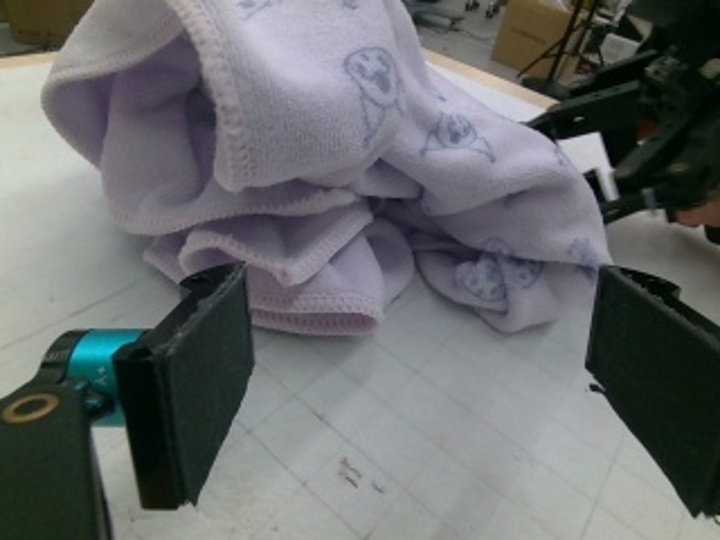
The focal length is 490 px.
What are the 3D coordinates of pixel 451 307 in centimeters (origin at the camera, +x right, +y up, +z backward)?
(4.0, -1.6, -21.2)

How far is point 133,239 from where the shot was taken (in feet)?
0.701

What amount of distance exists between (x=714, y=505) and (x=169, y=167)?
0.585ft

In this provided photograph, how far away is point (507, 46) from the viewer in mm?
2771

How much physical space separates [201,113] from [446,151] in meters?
0.092

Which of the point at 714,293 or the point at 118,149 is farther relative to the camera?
the point at 714,293

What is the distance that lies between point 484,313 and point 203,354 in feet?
0.500

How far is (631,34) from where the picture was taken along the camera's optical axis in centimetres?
283.1

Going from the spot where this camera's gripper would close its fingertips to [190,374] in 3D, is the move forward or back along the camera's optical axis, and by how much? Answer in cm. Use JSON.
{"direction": "back", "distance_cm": 4.0}

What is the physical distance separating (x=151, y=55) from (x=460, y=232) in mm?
129

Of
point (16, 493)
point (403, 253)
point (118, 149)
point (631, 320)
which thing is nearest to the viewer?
point (16, 493)

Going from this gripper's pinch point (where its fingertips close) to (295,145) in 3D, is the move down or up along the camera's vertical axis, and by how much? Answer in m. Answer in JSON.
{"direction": "up", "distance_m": 0.040}

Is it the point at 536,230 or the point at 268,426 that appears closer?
the point at 268,426

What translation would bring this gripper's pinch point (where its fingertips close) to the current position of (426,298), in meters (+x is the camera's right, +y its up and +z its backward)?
(0.016, -0.005, -0.101)

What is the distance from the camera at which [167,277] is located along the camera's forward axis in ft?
0.648

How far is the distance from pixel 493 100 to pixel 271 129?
1.180ft

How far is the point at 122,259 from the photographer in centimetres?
20.3

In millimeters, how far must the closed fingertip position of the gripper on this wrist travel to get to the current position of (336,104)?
58

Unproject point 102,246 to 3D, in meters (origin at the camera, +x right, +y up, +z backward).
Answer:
(-0.108, 0.010, -0.207)

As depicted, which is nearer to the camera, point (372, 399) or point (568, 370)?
point (372, 399)

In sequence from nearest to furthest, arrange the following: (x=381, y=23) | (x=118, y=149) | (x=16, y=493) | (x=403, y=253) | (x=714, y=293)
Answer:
1. (x=16, y=493)
2. (x=381, y=23)
3. (x=118, y=149)
4. (x=403, y=253)
5. (x=714, y=293)

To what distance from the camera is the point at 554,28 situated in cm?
252.5

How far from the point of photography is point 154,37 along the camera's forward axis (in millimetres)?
149

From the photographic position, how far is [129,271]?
0.199 metres

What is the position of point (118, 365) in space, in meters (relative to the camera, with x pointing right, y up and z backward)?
(-0.033, -0.013, -0.066)

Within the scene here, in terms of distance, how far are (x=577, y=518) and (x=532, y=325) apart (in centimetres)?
8.3

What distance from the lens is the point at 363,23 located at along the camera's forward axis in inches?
5.82
